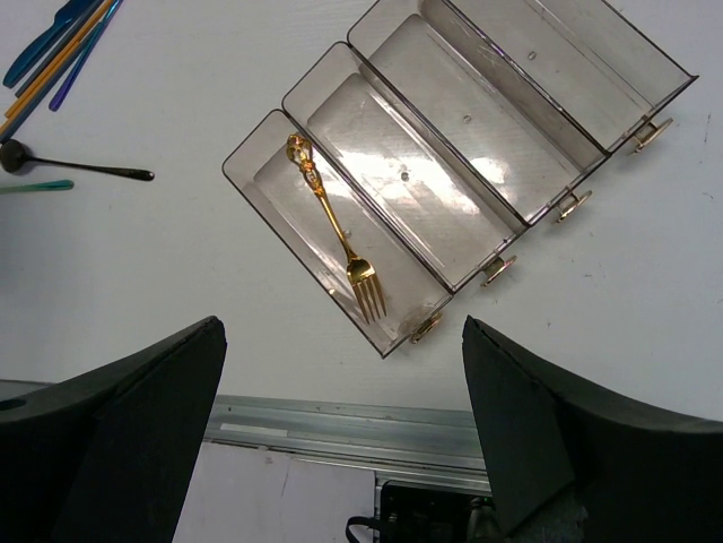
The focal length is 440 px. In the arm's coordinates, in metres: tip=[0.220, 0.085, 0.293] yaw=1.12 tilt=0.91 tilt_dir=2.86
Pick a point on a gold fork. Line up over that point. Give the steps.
Gold fork: at (363, 277)
Where the gripper would land: (419, 297)
Error right in the picture ≈ -0.053 m
Error up in the picture ≈ 0.018 m
Picture right, in the arm's axes = (cos(yaw), sin(yaw)) = (cos(1.12), sin(1.12)) = (0.436, 0.900)
Picture up, in the arm's axes = (-sin(yaw), cos(yaw)) = (-0.900, 0.436)
Move = error right × picture right + error up × picture up = -0.053 × (0.436, 0.900) + 0.018 × (-0.900, 0.436) = (-0.039, -0.040) m
New position = tip + move = (0.220, 0.085) + (-0.039, -0.040) = (0.181, 0.045) m
Length of the move = √((-0.039)² + (-0.040)²) = 0.056 m
Lined up to begin with (within 0.02 m)? 0.056 ≥ 0.02, so no
